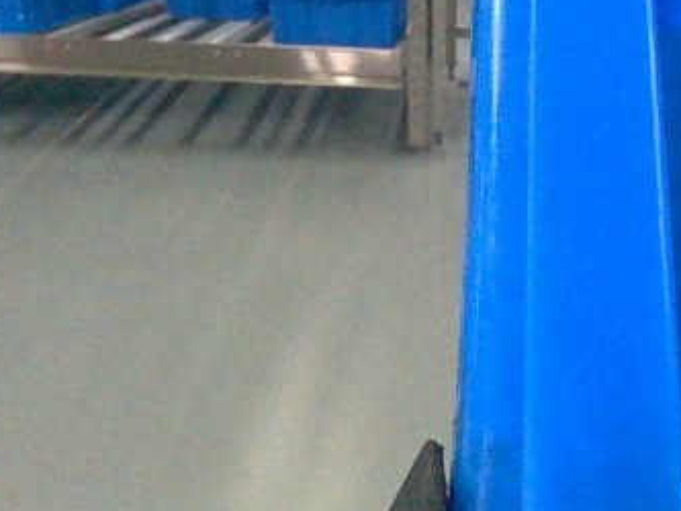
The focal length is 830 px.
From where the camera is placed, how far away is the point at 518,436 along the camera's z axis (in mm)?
86

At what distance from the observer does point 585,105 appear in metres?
0.089

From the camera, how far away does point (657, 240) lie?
8.1 centimetres

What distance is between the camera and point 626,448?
0.236 ft

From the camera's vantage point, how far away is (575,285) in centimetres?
8.0

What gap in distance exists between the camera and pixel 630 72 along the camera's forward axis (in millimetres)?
91

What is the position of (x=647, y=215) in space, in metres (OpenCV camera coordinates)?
(0.031, -0.004, 0.082)

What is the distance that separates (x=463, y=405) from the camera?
9.6 cm

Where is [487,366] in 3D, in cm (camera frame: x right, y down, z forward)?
(1.7, 1.3, 9.3)

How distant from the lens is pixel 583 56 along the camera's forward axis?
0.302ft

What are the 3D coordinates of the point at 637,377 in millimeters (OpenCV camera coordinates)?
(28, 11, 75)

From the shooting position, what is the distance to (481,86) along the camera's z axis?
12.7 centimetres
